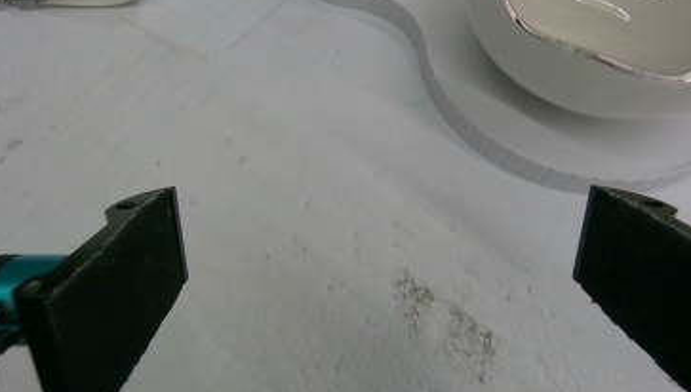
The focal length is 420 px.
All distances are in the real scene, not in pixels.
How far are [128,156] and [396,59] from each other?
0.157m

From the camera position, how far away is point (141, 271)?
0.077 m

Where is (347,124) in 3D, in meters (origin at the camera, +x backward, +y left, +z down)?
(-0.220, -0.001, -0.038)

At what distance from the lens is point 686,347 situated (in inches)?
2.71

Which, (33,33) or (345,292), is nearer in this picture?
(345,292)

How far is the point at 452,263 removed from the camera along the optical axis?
19.0 centimetres

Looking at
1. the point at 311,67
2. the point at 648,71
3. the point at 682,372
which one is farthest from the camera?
the point at 311,67

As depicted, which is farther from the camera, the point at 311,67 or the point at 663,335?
the point at 311,67

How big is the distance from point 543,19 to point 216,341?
0.232 meters

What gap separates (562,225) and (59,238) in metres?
0.239

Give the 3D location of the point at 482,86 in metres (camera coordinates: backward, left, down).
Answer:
(-0.214, -0.071, -0.057)

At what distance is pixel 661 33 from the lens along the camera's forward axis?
0.667ft

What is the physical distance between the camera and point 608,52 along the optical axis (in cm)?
21.3

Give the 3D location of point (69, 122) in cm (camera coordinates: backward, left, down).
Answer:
(-22.2, 15.3, -4.1)

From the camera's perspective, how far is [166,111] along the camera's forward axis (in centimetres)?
22.5

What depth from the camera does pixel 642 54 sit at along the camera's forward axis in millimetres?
205

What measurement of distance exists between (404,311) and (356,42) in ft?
0.509

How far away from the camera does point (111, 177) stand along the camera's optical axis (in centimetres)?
20.8

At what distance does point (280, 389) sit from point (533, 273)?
120mm

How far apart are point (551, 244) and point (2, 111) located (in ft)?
0.983

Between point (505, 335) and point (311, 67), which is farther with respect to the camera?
point (311, 67)

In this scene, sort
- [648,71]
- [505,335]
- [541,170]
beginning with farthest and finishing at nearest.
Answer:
[541,170], [505,335], [648,71]

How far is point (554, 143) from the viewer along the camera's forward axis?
0.657 ft
